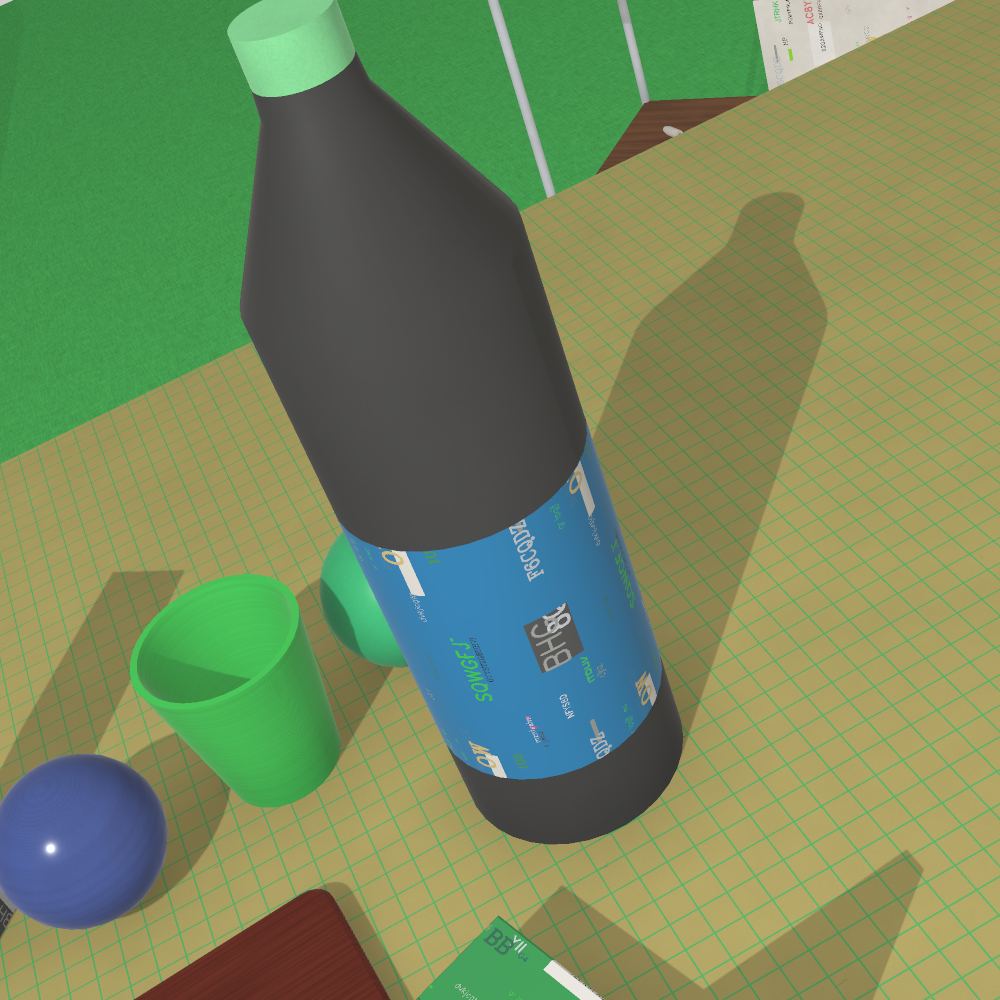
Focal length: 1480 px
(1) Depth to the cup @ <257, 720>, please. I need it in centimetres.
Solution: 56.3 centimetres
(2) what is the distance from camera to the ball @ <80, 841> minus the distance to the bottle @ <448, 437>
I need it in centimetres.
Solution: 11.8 centimetres
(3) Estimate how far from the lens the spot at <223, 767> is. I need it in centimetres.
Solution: 58.5 centimetres
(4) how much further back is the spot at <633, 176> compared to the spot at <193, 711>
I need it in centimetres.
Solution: 35.2 centimetres
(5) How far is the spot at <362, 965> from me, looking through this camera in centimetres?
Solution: 52.2 centimetres
